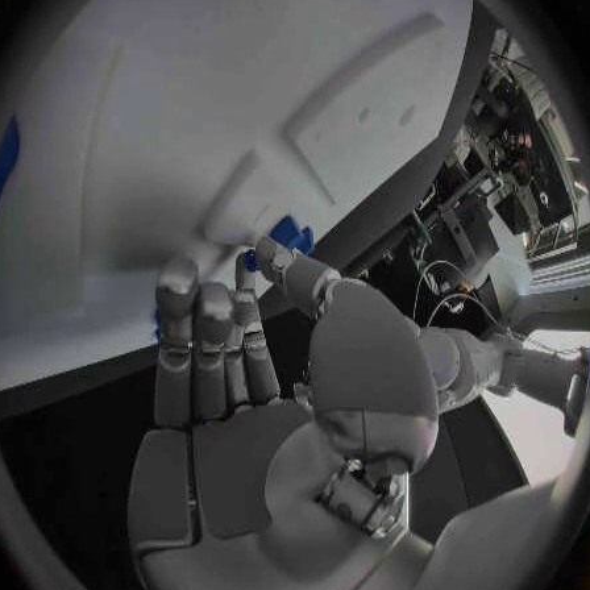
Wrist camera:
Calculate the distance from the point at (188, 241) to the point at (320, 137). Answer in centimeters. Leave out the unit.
9.5
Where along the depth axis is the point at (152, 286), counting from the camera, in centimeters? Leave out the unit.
10.7
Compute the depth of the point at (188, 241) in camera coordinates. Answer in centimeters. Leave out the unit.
10.1
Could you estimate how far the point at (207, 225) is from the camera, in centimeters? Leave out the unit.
9.4
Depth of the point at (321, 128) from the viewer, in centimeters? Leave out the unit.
7.7
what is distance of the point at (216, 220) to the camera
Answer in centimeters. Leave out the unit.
9.0
